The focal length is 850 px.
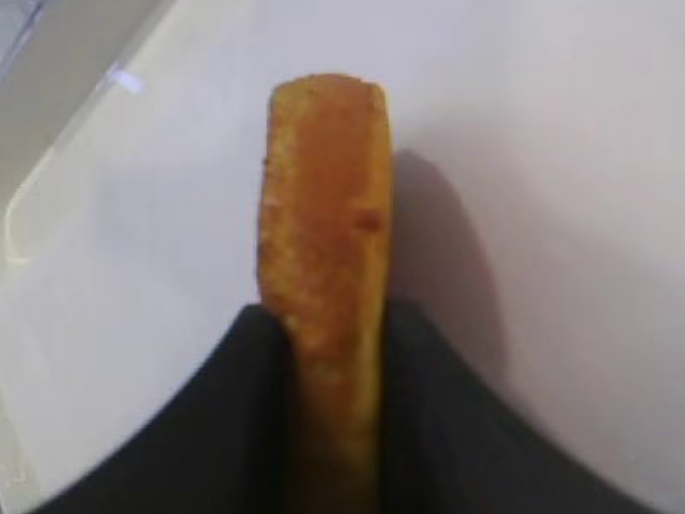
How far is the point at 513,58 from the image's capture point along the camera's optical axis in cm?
16.2

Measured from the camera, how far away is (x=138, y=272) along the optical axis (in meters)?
0.24

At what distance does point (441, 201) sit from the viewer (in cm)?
17.6

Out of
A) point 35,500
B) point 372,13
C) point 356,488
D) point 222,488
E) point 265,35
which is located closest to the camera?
point 222,488

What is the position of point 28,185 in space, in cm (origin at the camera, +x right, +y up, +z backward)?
(-10.2, 2.3, -27.4)

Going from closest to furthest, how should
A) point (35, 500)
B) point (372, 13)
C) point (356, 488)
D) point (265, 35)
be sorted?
point (356, 488), point (372, 13), point (265, 35), point (35, 500)

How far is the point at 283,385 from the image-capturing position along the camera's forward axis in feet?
0.35

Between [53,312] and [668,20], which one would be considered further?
[53,312]

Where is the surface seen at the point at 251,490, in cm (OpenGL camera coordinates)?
(-0.9, -2.3, -8.5)

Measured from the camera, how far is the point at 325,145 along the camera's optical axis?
11.5 centimetres

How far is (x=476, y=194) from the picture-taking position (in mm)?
171

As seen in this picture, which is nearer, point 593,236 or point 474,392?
point 474,392

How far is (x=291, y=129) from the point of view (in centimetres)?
11.8

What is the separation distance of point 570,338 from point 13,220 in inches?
7.69

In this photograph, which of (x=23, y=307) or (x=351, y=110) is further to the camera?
(x=23, y=307)

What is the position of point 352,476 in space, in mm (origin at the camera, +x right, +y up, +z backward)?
(1, -27, -109)

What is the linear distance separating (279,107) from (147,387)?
0.14 meters

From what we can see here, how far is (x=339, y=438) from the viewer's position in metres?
0.11

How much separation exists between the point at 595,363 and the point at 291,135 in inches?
3.02

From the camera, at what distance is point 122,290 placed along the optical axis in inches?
9.78

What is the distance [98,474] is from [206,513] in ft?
0.04

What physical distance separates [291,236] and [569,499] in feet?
0.17

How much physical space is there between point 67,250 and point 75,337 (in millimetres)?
27
